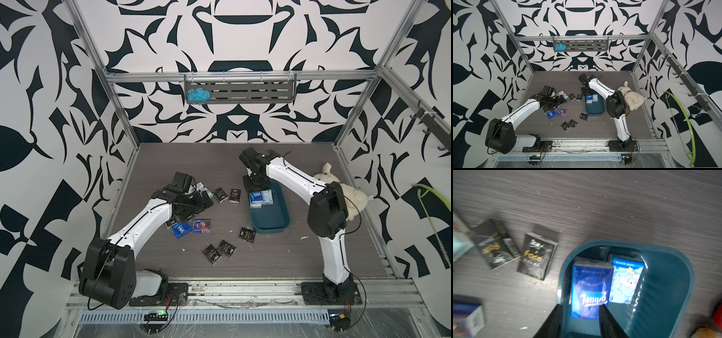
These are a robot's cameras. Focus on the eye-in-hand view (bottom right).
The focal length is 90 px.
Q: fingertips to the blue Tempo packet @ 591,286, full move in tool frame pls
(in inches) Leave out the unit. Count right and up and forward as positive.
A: [0.4, 0.0, 1.1]
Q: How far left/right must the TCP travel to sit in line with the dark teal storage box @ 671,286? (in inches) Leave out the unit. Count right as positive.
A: 4.9
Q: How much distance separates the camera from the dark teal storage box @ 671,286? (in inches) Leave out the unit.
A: 5.3
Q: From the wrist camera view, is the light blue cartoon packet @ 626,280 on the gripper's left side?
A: no
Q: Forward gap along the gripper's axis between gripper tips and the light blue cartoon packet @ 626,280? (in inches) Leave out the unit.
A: 2.1
